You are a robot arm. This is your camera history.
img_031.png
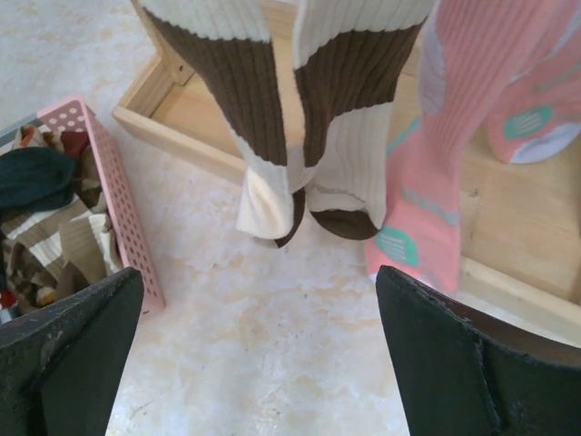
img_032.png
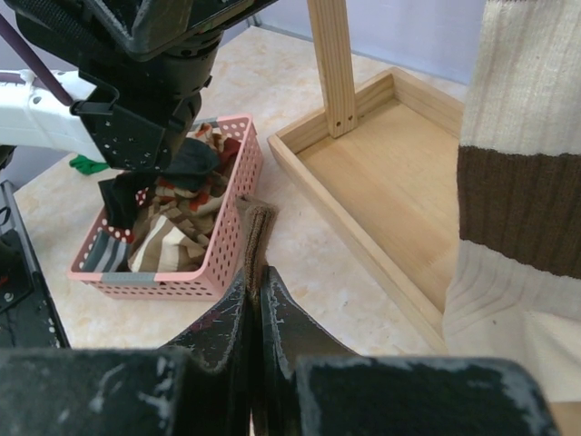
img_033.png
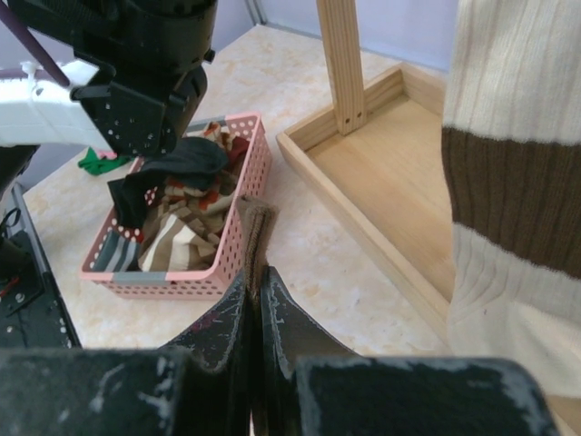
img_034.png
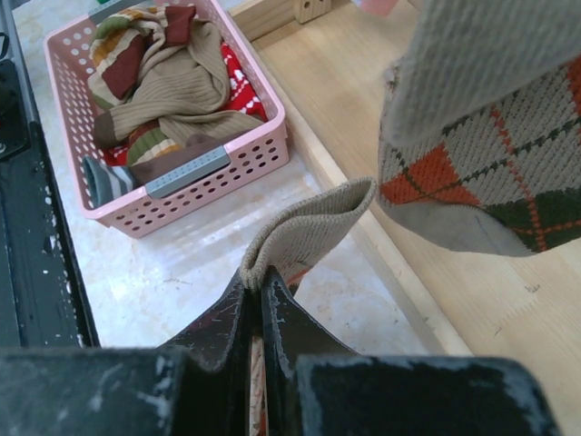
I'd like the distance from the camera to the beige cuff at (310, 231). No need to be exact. About 14 cm.
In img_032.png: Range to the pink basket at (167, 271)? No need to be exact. About 48 cm.
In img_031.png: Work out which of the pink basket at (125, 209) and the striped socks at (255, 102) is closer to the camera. The striped socks.
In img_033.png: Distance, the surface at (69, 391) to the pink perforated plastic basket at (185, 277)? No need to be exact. About 43 cm.
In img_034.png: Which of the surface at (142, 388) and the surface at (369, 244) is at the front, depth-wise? The surface at (142, 388).
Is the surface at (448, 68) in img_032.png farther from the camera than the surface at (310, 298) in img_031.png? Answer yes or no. Yes.
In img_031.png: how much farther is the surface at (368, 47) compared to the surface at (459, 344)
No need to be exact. About 7 cm.
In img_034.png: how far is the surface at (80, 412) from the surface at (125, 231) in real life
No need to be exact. About 40 cm.
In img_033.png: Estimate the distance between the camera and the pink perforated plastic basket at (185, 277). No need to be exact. About 44 cm.
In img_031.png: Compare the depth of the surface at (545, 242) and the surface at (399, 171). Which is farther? The surface at (545, 242).
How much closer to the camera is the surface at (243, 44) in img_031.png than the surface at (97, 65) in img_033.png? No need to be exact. 10 cm.
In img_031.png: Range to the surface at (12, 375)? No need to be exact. About 7 cm.
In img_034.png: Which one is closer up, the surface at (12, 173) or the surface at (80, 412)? The surface at (80, 412).
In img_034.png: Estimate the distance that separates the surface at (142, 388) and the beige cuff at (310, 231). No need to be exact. About 11 cm.
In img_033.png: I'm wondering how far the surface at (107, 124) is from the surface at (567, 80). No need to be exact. About 26 cm.
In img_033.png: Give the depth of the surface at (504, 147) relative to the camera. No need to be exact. About 14 cm.
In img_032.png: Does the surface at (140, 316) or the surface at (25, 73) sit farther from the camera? The surface at (140, 316).
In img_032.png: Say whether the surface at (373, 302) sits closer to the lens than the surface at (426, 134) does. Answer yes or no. Yes.
